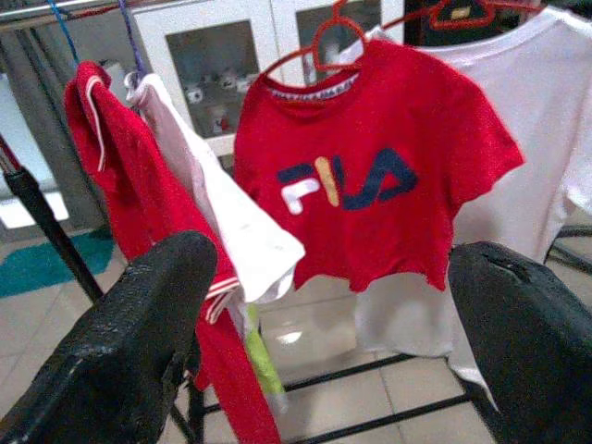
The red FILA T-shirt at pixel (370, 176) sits 549mm from the camera.
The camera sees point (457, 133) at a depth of 460mm.
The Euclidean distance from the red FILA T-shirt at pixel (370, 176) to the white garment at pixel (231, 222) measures 254mm.
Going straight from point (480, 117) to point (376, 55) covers 147mm.
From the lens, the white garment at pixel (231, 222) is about 373mm away.
